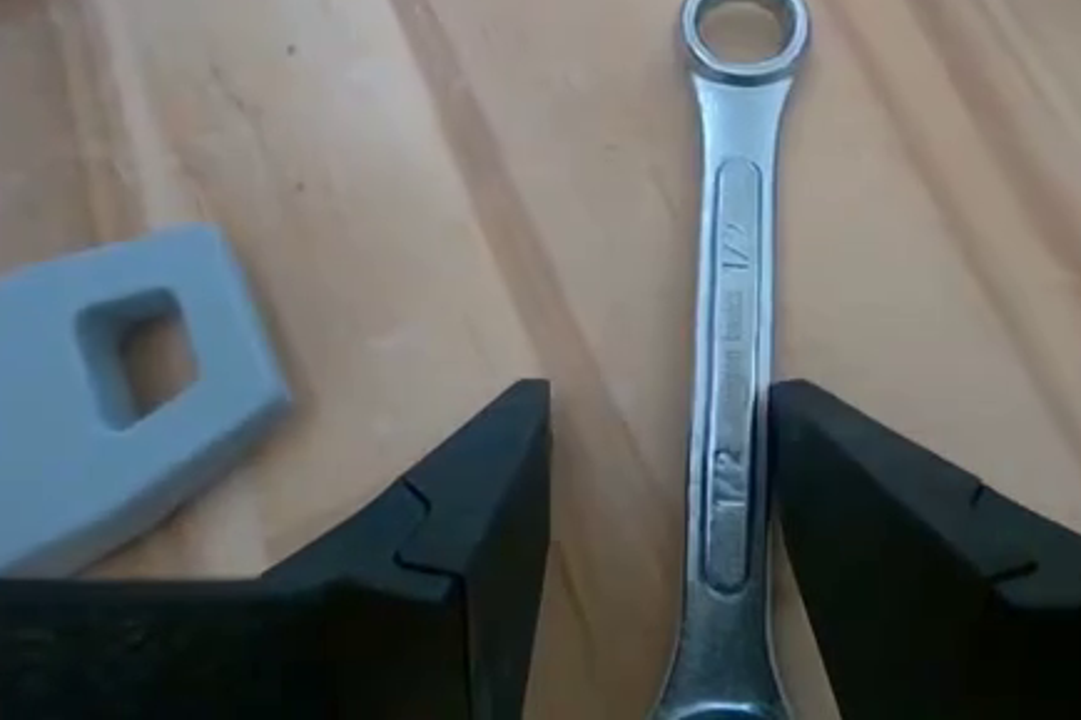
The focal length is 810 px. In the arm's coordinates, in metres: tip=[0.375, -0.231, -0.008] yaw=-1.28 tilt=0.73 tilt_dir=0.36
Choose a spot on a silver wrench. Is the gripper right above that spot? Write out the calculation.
Silver wrench: at (731, 272)
Going straight down, the gripper lands at: (681, 420)
Gap right in the image ≈ 0.007 m
Gap up in the image ≈ 0.018 m
Image right, in the arm's axes = (cos(yaw), sin(yaw)) = (cos(-1.28), sin(-1.28)) = (0.287, -0.958)
Image up, in the arm's axes = (-sin(yaw), cos(yaw)) = (0.958, 0.287)
Move = gap right × image right + gap up × image up = 0.007 × (0.287, -0.958) + 0.018 × (0.958, 0.287) = (0.019, -0.002) m
Target = tip + move = (0.375, -0.231) + (0.019, -0.002) = (0.394, -0.233) m
Distance to move = √(0.019² + (-0.002)²) = 0.019 m
Lined up (within 0.02 m)? 0.019 < 0.02, so yes
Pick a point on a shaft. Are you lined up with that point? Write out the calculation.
Shaft: at (738, 497)
Going straight down, the gripper lands at: (681, 420)
Gap right in the image ≈ 0.006 m
Gap up in the image ≈ -0.011 m
Image right, in the arm's axes = (cos(yaw), sin(yaw)) = (cos(-1.28), sin(-1.28)) = (0.287, -0.958)
Image up, in the arm's axes = (-sin(yaw), cos(yaw)) = (0.958, 0.287)
Move = gap right × image right + gap up × image up = 0.006 × (0.287, -0.958) + (-0.011) × (0.958, 0.287) = (-0.009, -0.009) m
Target = tip + move = (0.375, -0.231) + (-0.009, -0.009) = (0.366, -0.240) m
Distance to move = √((-0.009)² + (-0.009)²) = 0.013 m
Lined up (within 0.02 m)? 0.013 < 0.02, so yes
